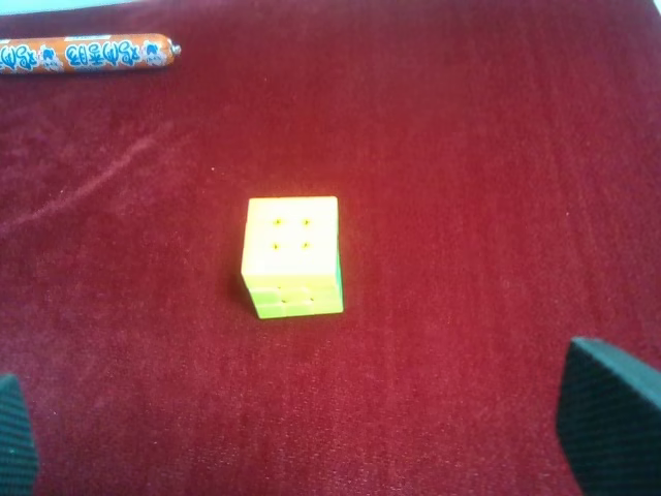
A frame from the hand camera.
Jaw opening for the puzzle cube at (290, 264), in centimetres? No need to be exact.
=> Around 5 cm.
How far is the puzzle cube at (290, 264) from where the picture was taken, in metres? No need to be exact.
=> Around 0.36 m.
